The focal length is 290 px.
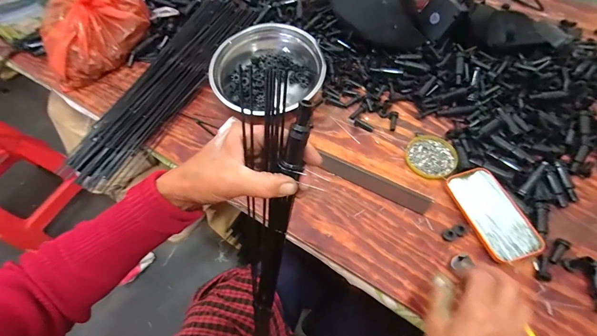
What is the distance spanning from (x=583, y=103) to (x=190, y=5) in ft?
2.897

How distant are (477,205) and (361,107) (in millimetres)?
269

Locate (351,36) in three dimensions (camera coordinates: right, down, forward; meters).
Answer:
(0.123, -0.303, 0.672)

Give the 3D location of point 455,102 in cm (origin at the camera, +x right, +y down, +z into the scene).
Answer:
(31.5, -13.2, 58.2)

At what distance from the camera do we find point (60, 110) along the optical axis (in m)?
0.988

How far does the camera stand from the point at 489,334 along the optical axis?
0.277 m

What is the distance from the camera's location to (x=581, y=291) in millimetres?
396

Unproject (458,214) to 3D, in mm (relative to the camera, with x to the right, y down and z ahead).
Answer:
(255, 75, 464)

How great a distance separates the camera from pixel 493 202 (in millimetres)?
461

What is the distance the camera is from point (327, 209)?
47.6 cm

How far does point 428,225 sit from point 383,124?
21.1 centimetres

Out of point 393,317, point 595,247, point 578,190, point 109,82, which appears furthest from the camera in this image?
point 109,82

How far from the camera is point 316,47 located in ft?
1.872

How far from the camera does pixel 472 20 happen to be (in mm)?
577

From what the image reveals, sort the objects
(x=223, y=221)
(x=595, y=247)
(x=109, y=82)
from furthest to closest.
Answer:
1. (x=223, y=221)
2. (x=109, y=82)
3. (x=595, y=247)

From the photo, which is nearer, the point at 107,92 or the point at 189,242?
the point at 107,92

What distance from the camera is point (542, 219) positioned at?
435 mm

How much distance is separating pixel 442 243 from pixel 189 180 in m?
0.379

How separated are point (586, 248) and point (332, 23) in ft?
2.072

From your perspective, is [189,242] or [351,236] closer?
[351,236]

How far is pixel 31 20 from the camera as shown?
722mm

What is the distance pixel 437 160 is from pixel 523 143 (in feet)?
0.525

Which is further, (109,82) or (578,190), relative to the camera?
(109,82)
